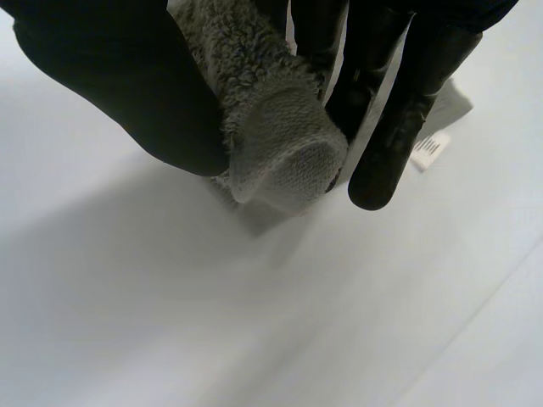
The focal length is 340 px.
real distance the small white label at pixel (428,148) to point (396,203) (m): 0.067
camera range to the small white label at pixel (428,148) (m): 0.309
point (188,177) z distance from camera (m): 0.269
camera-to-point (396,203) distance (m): 0.288
